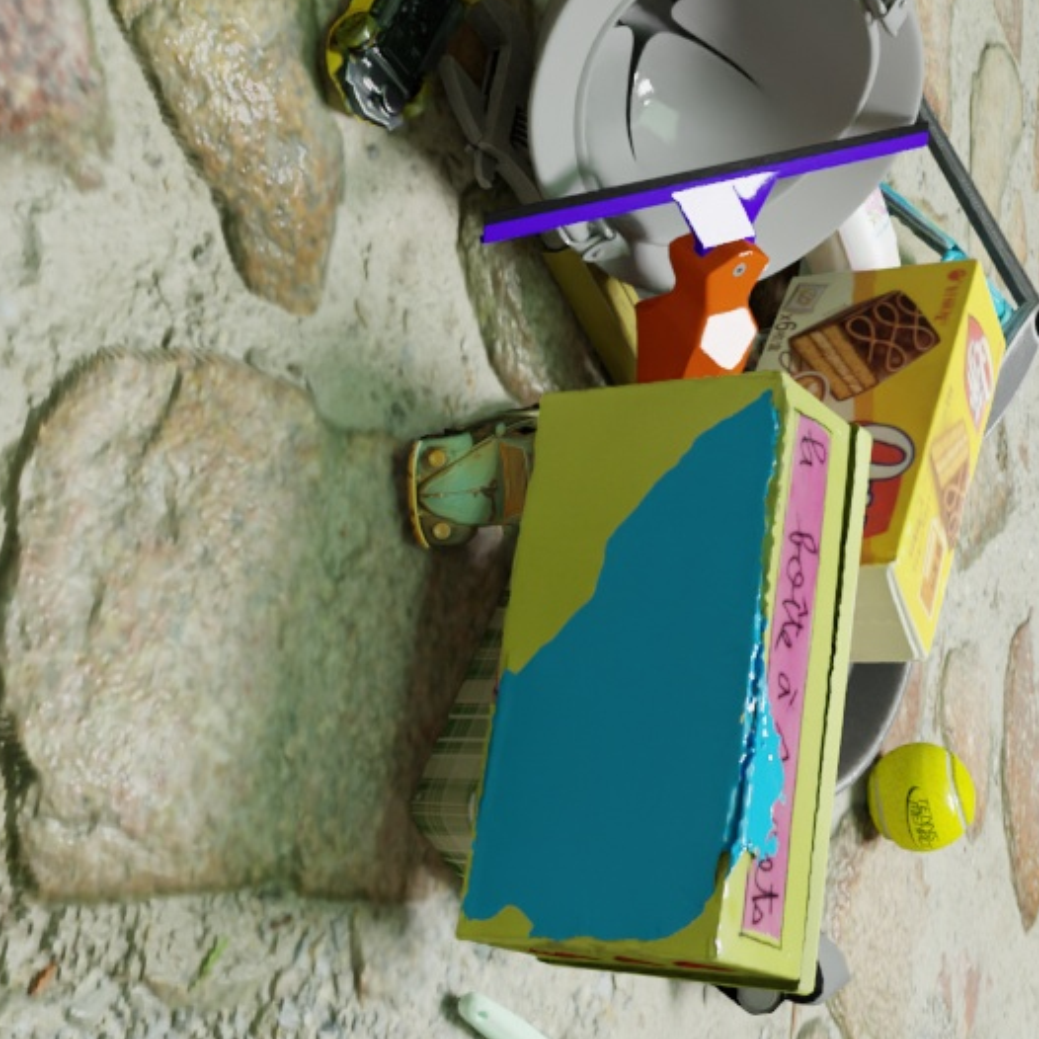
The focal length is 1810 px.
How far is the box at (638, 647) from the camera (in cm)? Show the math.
Edge pixels: (720, 376), (634, 973)
Actual span ≈ 23.1 cm
Span in the image = √((720 - 634)² + (973 - 376)²) = 603 px
Depth = focal length · actual span / span in the image = 1810 · 23.1 / 603 = 69.3 cm
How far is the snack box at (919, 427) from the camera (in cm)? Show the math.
Edge pixels: (802, 276), (922, 658)
Actual span ≈ 19.8 cm
Span in the image = √((922 - 802)² + (658 - 276)²) = 400 px
Depth = focal length · actual span / span in the image = 1810 · 19.8 / 400 = 89.6 cm
